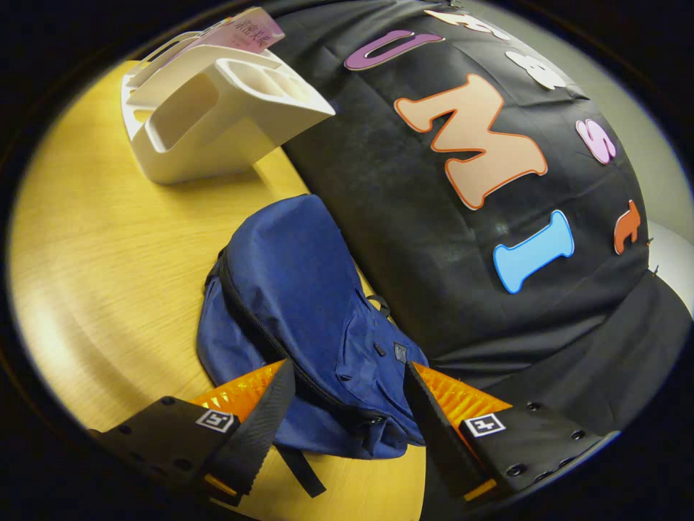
In this image, the depth of point [435, 315] is roughly 55.4 centimetres.
Point [470, 272] has a depth from the camera of 50.6 centimetres.
Measured from the camera, point [296, 122] is 22.2 centimetres away.
Looking through the camera, point [173, 331] is about 12.8 centimetres away.
The camera is separated from point [528, 362] by 51.4 centimetres.
From where the picture was taken, point [379, 186] is about 51.2 centimetres away.
The distance between the lens and point [516, 197] is 43.6 centimetres.
The distance separating point [528, 362] and point [173, 331] is roughly 88.7 centimetres.
